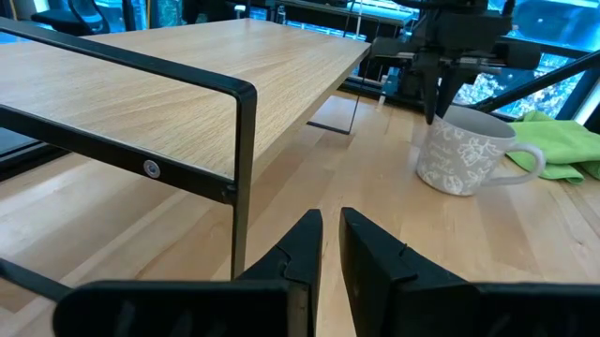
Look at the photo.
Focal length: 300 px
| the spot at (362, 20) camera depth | 101.2 cm |
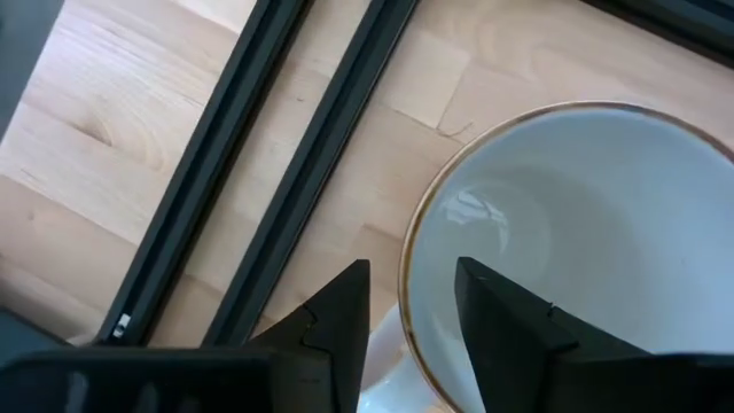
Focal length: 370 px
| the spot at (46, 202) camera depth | 23.5 cm |
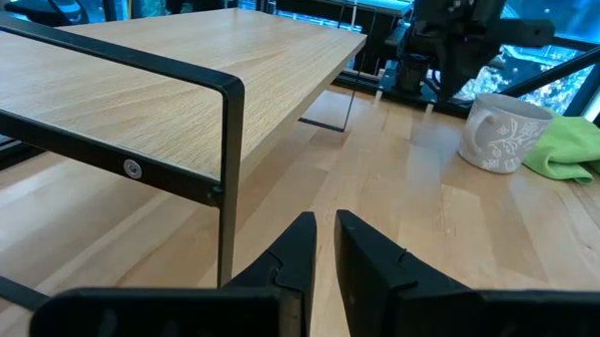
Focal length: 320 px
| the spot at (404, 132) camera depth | 58.8 cm |
